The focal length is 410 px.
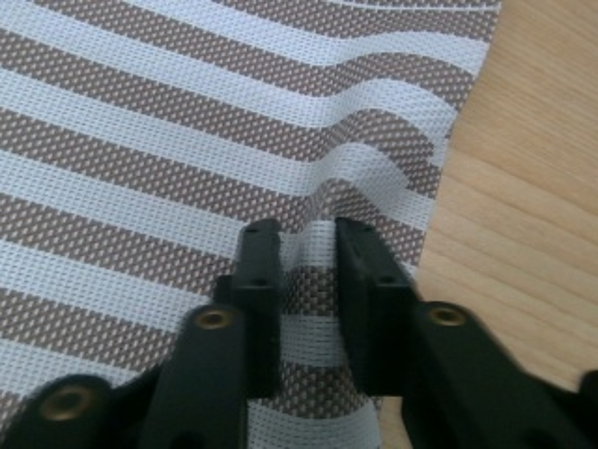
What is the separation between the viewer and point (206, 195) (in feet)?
0.323

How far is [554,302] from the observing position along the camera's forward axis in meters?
0.134

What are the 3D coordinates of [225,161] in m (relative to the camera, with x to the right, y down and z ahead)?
(-0.019, -0.016, 0.101)

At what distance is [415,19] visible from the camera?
0.138 meters

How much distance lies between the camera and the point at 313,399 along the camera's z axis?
0.289 ft

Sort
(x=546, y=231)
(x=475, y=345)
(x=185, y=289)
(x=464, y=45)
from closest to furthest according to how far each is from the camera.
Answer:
(x=475, y=345) → (x=185, y=289) → (x=464, y=45) → (x=546, y=231)

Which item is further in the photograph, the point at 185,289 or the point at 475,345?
the point at 185,289

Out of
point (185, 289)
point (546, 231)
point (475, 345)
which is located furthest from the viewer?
point (546, 231)

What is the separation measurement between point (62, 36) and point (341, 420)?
0.373ft

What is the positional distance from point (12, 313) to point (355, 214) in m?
0.081

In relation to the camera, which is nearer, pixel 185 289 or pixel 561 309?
pixel 185 289

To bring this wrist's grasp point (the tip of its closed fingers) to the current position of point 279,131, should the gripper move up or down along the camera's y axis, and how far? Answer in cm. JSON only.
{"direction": "up", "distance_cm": 3.3}

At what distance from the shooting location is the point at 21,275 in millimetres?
85

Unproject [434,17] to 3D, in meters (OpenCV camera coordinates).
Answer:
(0.042, -0.065, 0.131)

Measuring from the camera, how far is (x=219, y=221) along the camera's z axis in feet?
0.321

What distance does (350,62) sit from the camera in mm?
118

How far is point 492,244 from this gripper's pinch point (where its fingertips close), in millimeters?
64

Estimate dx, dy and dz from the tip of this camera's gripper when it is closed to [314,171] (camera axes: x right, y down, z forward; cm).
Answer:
(0.3, -2.2, -0.6)

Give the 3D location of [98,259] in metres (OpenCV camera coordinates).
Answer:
(-0.046, 0.008, 0.090)

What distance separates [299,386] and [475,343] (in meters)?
0.040

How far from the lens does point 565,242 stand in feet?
0.460

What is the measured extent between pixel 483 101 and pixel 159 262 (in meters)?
0.122

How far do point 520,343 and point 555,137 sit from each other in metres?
0.074

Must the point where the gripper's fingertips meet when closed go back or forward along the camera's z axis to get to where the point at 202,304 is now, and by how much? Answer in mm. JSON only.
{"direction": "back", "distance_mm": 20}

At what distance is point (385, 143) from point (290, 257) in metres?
0.036

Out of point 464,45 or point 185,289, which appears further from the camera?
point 464,45

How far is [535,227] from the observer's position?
5.46 inches
